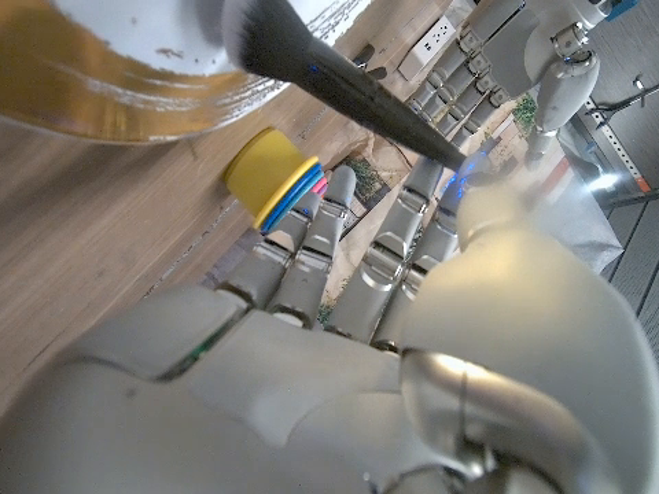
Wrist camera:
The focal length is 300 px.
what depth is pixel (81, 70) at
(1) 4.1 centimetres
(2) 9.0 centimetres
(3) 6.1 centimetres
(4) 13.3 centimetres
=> 2
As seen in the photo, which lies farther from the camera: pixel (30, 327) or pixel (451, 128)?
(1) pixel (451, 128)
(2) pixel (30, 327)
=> 1
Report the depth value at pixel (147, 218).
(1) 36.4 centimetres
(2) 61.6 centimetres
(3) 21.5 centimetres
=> 3
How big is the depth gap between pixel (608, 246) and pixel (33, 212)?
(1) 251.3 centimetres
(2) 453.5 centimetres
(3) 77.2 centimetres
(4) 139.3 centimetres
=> 3
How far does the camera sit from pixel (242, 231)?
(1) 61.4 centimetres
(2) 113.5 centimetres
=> 1
